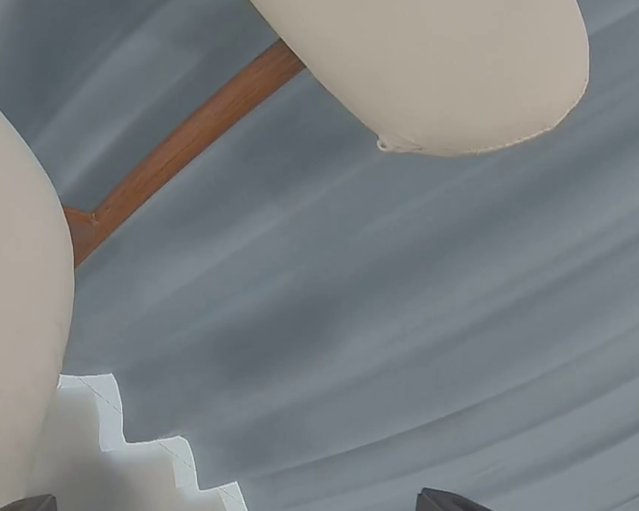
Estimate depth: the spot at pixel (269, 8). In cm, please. 21.2cm
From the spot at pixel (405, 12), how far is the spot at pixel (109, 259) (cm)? 44.5cm
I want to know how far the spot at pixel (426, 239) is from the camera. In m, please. 0.508m
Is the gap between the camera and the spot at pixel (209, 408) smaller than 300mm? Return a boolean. false
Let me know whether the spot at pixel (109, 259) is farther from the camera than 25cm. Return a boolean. true
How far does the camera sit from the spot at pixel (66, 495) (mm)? 464mm
